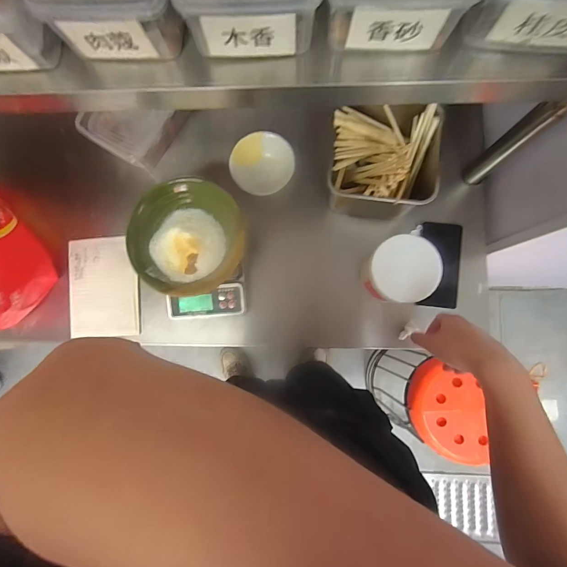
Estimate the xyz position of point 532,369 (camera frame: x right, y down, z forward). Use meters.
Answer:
(1.054, 0.364, 1.455)

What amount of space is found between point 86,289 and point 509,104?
3.005 ft

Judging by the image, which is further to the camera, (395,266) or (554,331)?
(554,331)

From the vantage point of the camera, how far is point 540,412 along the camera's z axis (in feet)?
1.23

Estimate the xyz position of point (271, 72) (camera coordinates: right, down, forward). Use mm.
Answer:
(-15, -264, 428)

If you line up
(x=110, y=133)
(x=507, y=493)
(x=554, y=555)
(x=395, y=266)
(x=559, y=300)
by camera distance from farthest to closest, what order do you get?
1. (x=559, y=300)
2. (x=110, y=133)
3. (x=395, y=266)
4. (x=507, y=493)
5. (x=554, y=555)

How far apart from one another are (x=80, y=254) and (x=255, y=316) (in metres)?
0.78

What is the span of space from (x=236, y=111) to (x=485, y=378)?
2.263 ft

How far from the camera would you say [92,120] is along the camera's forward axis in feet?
2.21

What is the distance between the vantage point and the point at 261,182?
2.196 ft

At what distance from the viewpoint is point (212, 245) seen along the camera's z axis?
607mm

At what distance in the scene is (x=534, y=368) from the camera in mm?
1454

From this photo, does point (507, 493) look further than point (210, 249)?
No

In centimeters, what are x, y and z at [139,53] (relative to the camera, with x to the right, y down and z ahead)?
(-17.1, -27.1, 40.2)

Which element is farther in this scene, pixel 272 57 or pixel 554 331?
pixel 554 331

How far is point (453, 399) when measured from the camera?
93.9 centimetres

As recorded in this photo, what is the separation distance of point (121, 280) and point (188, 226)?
218 mm

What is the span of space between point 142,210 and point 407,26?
469 mm

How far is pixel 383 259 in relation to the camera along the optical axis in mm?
553

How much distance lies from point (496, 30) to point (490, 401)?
0.41 metres

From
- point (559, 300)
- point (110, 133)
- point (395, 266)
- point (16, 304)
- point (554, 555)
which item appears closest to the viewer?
point (554, 555)

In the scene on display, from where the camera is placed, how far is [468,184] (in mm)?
696

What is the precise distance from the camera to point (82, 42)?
0.39 meters
